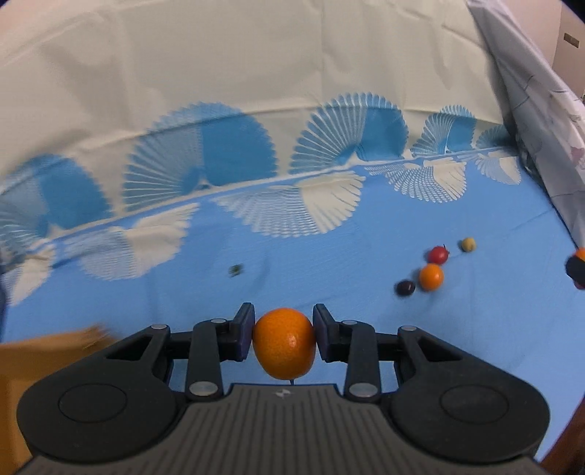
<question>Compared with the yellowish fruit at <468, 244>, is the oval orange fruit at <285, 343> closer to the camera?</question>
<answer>yes</answer>
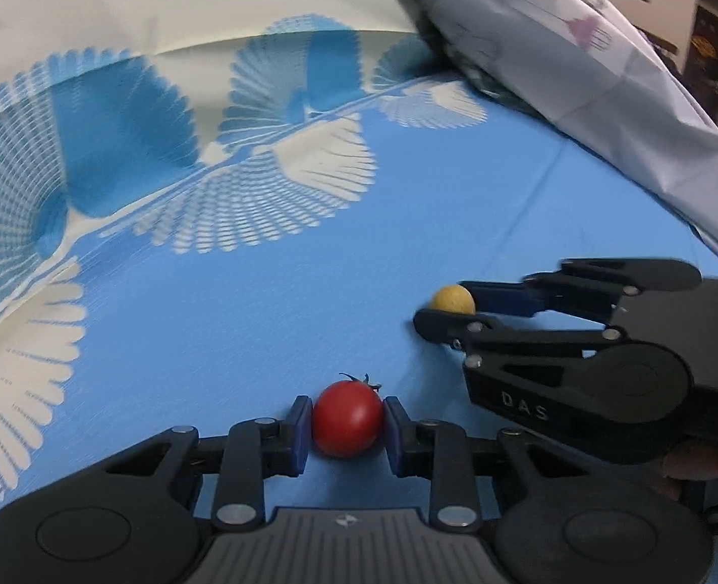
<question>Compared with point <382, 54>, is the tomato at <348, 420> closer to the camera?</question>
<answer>yes</answer>
